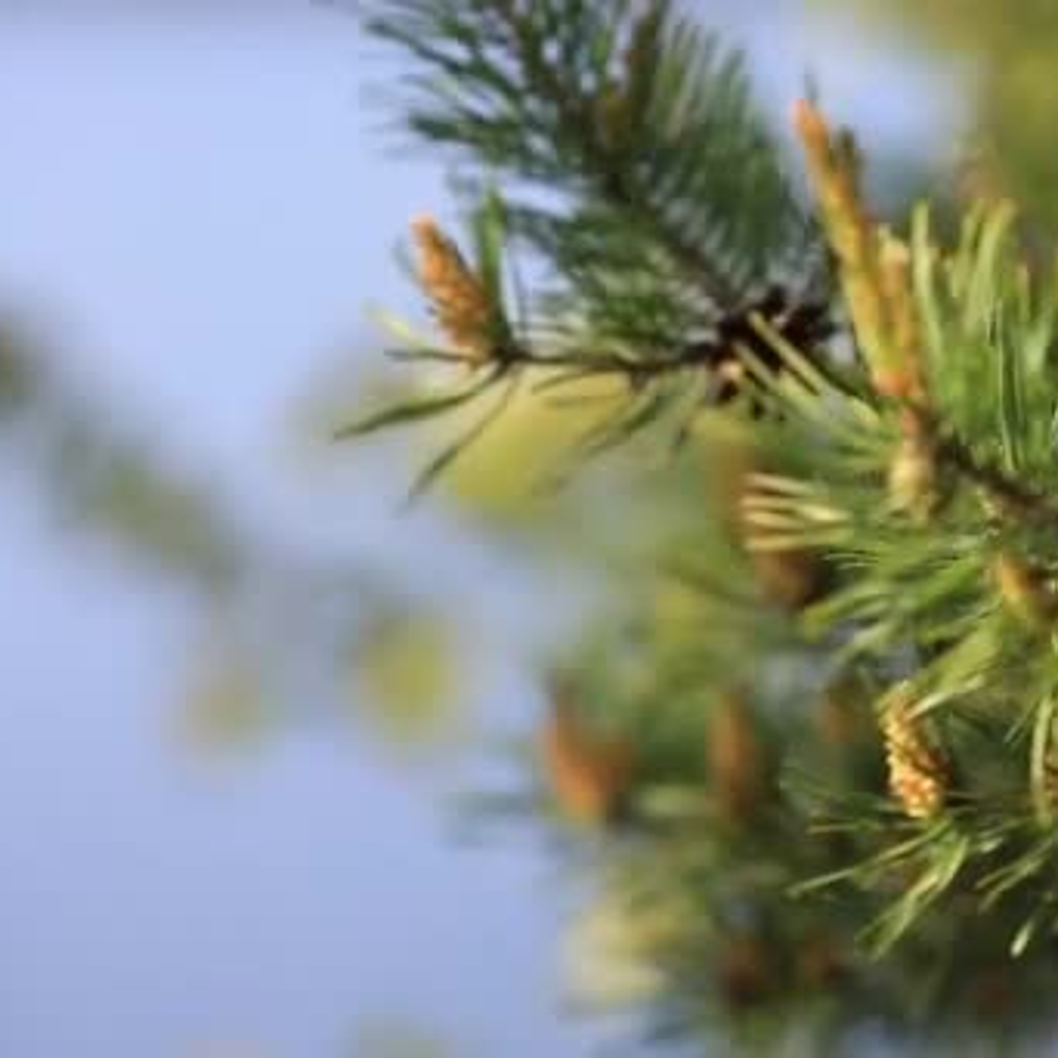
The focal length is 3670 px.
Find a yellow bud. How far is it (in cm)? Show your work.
Pixel: (453, 292)
Opposite edges: (419, 218), (487, 357)
Size in the image = √((487 - 419)² + (357 - 218)²) = 155 px
True size ≈ 3.8 cm
Depth = focal length × true size / size in the image = 3670 × 3.8 / 155 = 90.0 cm
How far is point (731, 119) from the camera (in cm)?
101.1
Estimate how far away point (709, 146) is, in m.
1.000
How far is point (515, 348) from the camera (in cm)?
91.3
